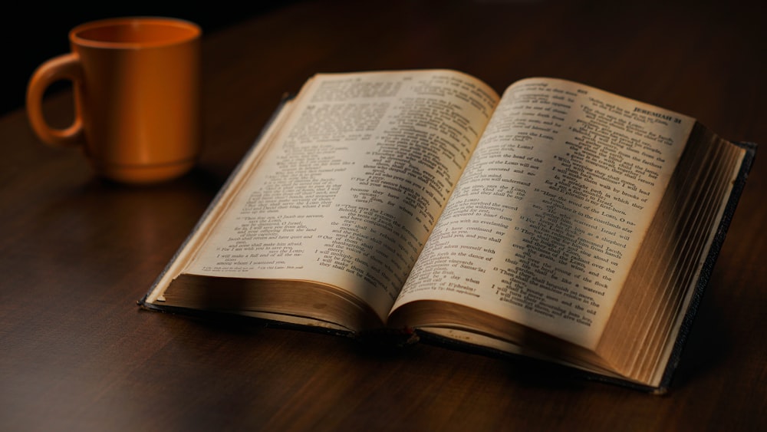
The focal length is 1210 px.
**Estimate the distance between the camera and the open book at (471, 222). Round it. Tell me briefly.**
I'd say 61 cm.

**Give an estimate of the overall length of the open book at (471, 222). Round it. Tell me briefly.**
Around 27 cm, longest side.

**The mug rim at (133, 21): how long? Round it. Tell me briefly.**
I'd say 9 cm.

